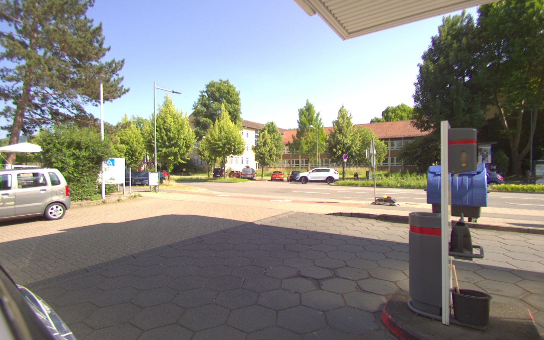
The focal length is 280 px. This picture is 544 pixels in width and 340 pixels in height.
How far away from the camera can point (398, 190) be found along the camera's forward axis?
20880 mm

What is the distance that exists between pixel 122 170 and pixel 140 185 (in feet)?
41.8

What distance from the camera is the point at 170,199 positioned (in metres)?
14.3

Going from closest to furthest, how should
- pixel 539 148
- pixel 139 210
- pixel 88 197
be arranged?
1. pixel 139 210
2. pixel 88 197
3. pixel 539 148

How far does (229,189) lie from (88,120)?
454 inches

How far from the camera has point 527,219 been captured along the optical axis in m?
8.44

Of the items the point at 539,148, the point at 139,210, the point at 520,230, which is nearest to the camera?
the point at 520,230

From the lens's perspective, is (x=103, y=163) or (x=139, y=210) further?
(x=103, y=163)

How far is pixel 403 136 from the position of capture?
62190mm

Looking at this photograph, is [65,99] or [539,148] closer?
[65,99]

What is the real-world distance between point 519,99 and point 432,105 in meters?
9.25

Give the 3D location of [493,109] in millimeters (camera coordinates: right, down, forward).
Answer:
(29995, -7647, 37554)

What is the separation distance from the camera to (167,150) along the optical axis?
26299 mm

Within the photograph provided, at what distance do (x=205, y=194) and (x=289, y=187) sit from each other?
29.2 ft

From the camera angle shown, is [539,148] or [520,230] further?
[539,148]

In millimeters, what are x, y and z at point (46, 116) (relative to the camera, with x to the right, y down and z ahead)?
(-16577, -3849, 21156)

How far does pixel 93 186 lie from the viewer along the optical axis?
12.7 m

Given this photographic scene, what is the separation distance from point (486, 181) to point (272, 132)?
60095 mm

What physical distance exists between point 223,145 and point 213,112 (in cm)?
2936

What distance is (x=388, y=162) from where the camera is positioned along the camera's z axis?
210ft

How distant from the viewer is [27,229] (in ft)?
24.1

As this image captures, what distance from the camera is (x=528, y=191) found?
18.2 metres

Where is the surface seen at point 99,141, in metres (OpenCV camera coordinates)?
(-7.41, -1.16, 12.42)
